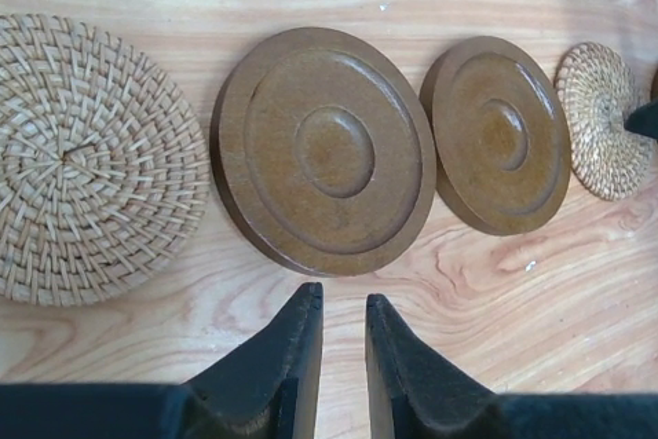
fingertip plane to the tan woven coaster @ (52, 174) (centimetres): 5
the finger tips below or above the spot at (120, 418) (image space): above
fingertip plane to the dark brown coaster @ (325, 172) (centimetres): 9
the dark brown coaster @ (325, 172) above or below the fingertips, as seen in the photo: above
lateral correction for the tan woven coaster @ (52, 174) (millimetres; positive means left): 98
